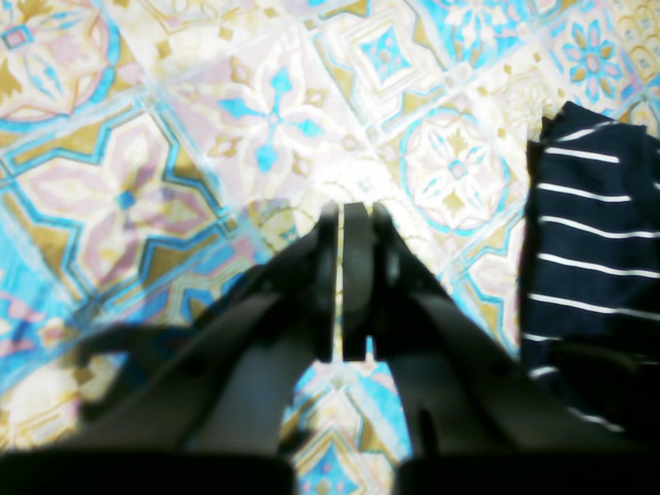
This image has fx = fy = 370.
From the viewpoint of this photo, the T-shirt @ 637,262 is 0.281 m away.
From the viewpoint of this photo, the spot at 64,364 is 0.187 m away.
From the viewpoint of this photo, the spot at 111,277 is 0.193 m away.
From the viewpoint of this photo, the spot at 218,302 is 0.202 m away.
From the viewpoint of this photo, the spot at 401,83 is 0.235 m away.
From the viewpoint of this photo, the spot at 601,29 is 0.285 m away.
